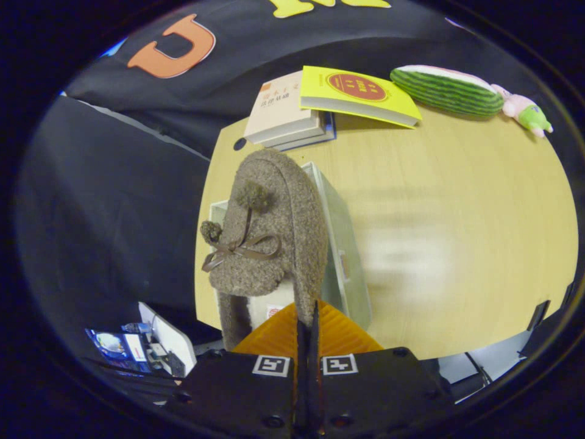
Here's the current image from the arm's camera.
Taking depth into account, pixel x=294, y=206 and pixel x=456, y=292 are 33.4 centimeters apart.
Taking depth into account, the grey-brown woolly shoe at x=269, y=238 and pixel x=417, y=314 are 31.6 centimeters apart.
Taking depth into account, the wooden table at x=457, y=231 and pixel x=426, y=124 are 29.3 centimeters apart.
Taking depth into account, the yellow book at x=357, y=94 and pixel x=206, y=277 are 64.8 centimeters apart.
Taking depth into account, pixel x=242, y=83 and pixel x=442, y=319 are 88.6 centimeters apart.
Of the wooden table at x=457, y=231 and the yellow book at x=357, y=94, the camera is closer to the wooden table.
